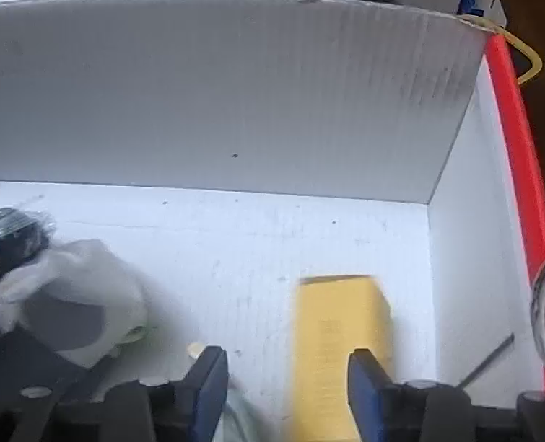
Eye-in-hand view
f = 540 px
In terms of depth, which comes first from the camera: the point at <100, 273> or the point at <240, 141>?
The point at <100, 273> is closest.
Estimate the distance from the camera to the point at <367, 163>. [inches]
9.3 inches from the camera.
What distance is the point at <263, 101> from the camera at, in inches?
It's about 8.4 inches away.
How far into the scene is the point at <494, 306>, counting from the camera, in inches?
Approximately 6.0 inches.
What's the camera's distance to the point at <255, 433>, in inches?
Approximately 7.4 inches.
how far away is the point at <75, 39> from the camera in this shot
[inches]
That's 7.5 inches.
